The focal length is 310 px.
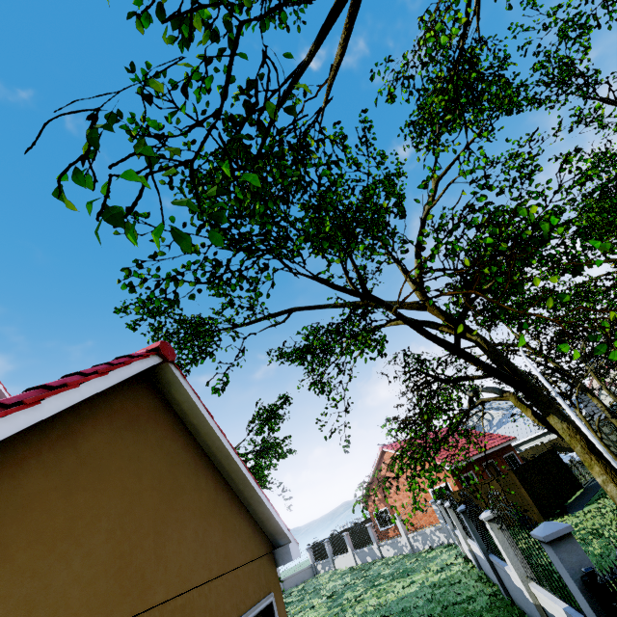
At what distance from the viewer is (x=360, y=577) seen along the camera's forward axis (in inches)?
789

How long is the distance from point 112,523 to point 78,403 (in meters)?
1.09

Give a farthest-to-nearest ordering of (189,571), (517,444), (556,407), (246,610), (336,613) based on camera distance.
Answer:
1. (517,444)
2. (336,613)
3. (556,407)
4. (246,610)
5. (189,571)

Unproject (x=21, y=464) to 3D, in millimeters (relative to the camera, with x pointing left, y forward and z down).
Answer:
(2048, 2203, 1112)

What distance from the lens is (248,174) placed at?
2148 millimetres

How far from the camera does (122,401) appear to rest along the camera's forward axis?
3416 millimetres

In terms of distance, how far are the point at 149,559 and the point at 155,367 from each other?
2.03 metres

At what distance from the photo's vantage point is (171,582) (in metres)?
2.98

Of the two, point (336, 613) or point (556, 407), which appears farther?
point (336, 613)

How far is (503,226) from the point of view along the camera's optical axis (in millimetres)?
7039

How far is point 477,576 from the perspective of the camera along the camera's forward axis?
11.6 m

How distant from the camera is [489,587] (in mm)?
10055

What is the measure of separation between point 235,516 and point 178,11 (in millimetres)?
6180

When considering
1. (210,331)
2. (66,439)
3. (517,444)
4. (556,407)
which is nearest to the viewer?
(66,439)

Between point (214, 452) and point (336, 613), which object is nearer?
point (214, 452)

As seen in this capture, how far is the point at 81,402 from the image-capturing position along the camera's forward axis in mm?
2900

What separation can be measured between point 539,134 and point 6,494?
12.9m

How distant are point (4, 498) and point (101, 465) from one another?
0.82 metres

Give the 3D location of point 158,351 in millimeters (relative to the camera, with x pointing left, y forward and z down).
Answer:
(1914, 3939, 548)

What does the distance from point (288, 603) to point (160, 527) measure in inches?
1054

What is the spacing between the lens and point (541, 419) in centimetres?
804

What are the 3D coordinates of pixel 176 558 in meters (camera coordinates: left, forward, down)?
(1.36, 3.18, 2.58)

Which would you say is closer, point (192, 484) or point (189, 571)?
point (189, 571)
